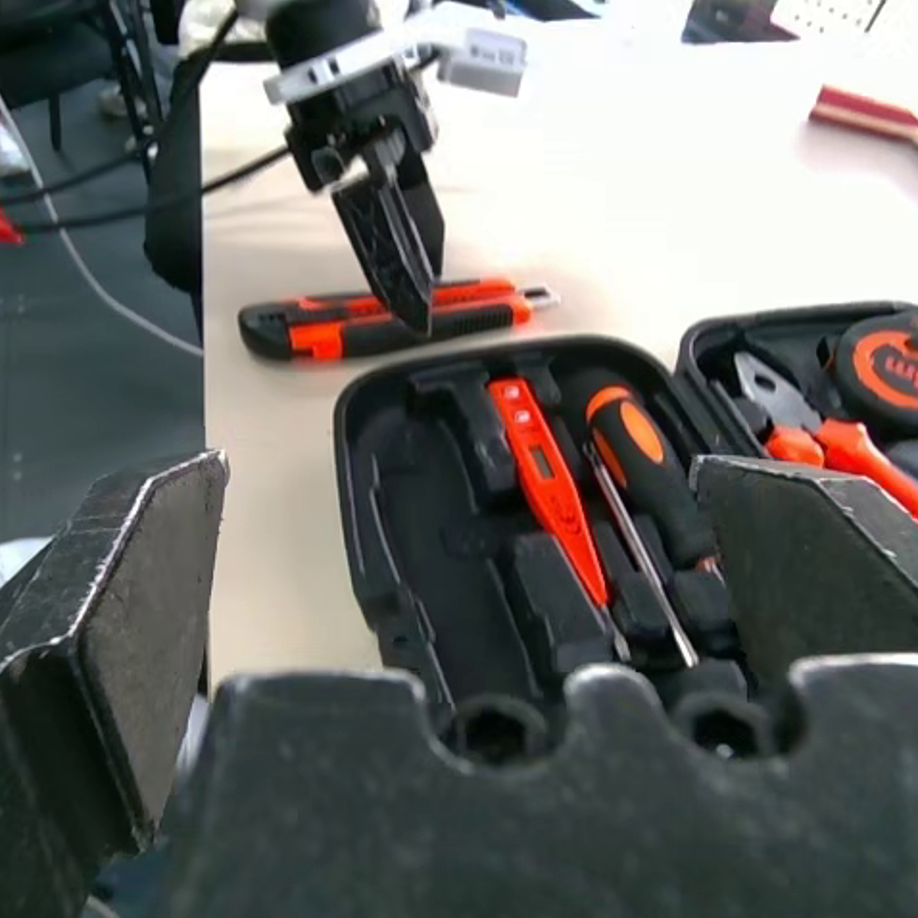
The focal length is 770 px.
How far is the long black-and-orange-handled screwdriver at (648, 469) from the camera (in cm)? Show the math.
True span ≈ 2.3 cm
Edge pixels: (620, 487), (675, 454)
Span in the image = √((675 − 620)² + (487 − 454)²) = 64 px
Depth = focal length × true span ÷ span in the image = 770 × 2.3 ÷ 64 = 27.7 cm
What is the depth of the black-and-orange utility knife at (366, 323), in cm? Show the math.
True span ≈ 14.2 cm
Edge pixels: (243, 336), (547, 306)
Span in the image = √((547 − 243)² + (336 − 306)²) = 305 px
Depth = focal length × true span ÷ span in the image = 770 × 14.2 ÷ 305 = 35.8 cm
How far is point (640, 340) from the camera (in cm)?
34.3
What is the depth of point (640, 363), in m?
0.307
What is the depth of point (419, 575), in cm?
25.3
